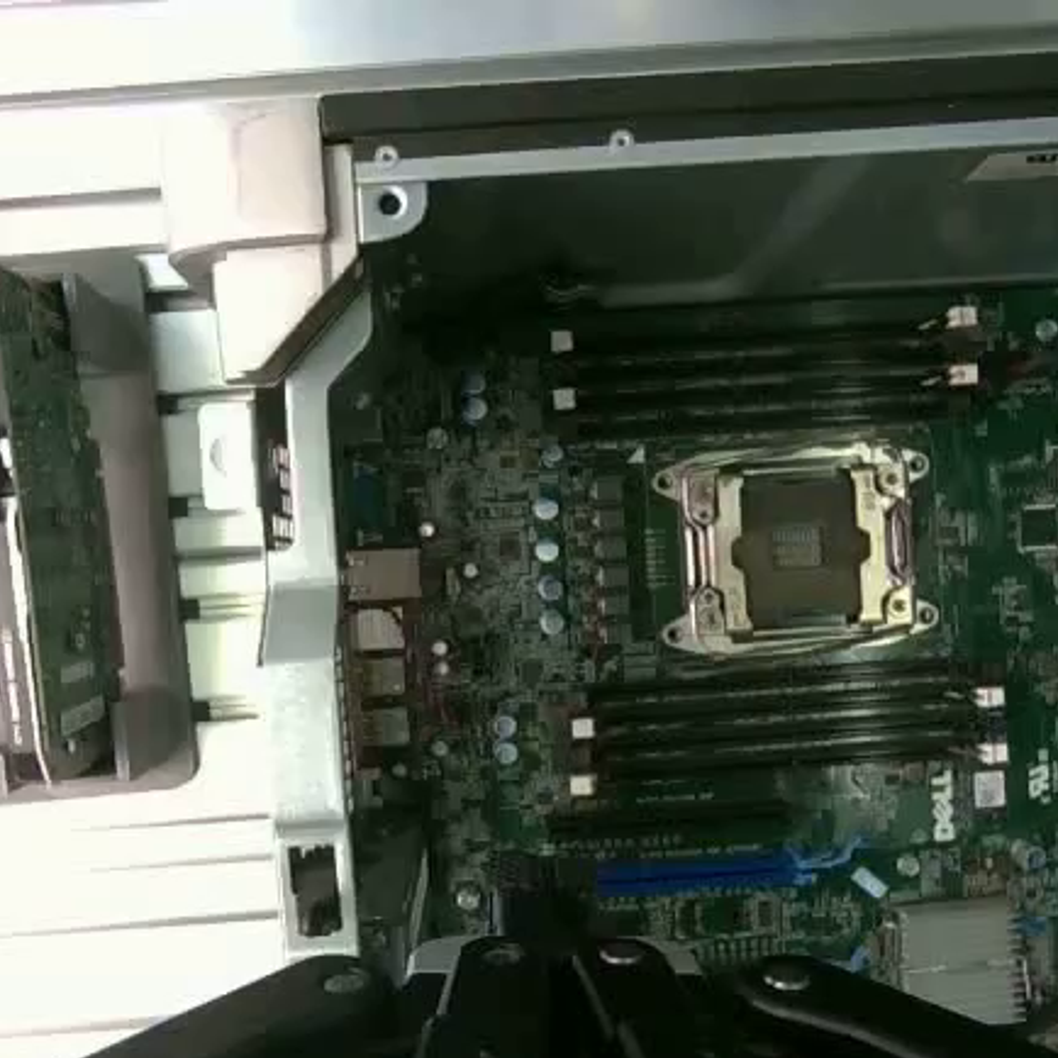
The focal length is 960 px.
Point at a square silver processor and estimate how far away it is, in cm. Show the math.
Location: (795, 530)
Edges: (683, 556), (909, 542)
Size in the image = √((909 − 683)² + (556 − 542)²) = 226 px
Real size ≈ 8.4 cm
Distance = focal length × real size / size in the image = 960 × 8.4 / 226 = 35.7 cm
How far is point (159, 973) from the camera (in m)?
0.373
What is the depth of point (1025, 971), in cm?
35.3
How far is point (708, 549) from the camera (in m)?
0.350
